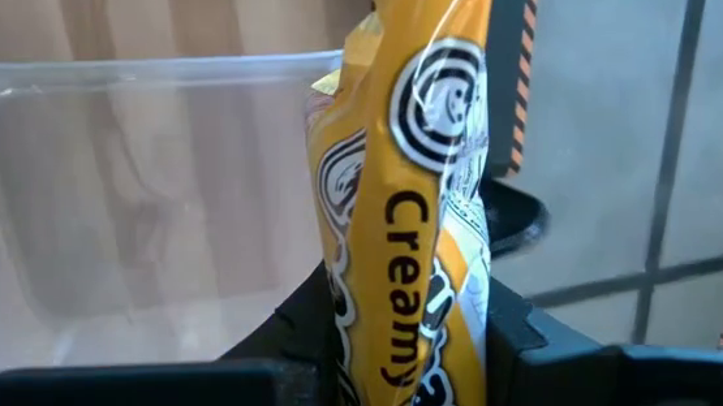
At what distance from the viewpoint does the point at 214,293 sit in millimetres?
233

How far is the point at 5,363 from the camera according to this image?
0.689 feet

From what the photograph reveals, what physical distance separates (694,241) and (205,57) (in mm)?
1984

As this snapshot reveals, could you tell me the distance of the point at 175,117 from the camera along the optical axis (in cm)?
20.4

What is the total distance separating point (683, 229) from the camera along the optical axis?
62.70 inches

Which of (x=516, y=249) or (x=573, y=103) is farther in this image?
(x=573, y=103)

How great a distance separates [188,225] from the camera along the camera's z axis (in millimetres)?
220

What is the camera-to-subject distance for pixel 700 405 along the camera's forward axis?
3.5 centimetres

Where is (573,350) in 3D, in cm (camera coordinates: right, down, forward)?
(3.1, 2.1, 6.1)

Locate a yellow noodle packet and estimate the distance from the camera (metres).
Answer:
[417,242], 0.058 metres

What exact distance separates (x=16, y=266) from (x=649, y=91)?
1646 millimetres

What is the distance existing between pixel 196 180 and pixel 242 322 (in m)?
0.086

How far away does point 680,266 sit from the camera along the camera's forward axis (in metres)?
1.645

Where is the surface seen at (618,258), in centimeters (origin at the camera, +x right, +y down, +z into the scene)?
(92.3, 20.0, 152.6)

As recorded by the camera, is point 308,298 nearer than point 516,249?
Yes

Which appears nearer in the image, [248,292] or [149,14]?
[149,14]

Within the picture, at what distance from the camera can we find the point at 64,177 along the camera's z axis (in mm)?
197
